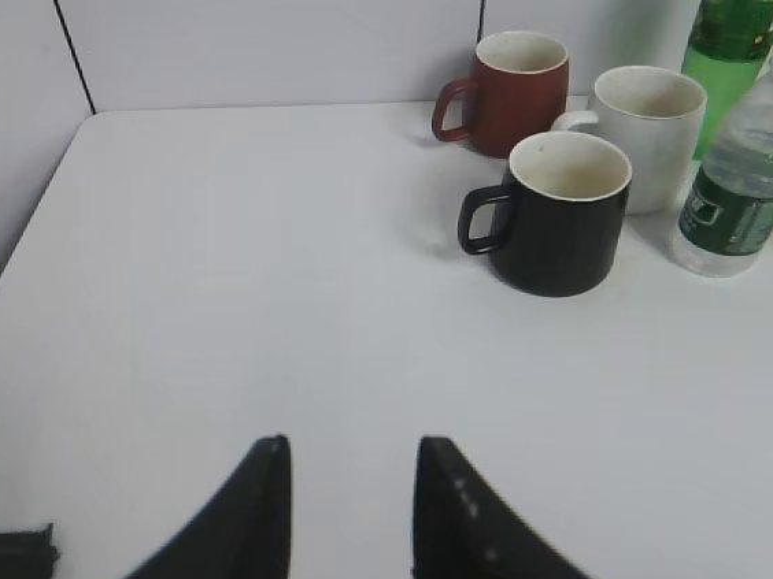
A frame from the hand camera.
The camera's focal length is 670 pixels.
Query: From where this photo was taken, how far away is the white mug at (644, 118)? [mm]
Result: 497 mm.
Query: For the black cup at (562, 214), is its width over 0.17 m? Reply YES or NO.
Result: NO.
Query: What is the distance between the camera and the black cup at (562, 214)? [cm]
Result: 43.7 cm.
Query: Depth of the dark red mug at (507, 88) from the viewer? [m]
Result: 0.564 m.
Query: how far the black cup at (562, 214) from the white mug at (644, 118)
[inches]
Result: 5.0 in.
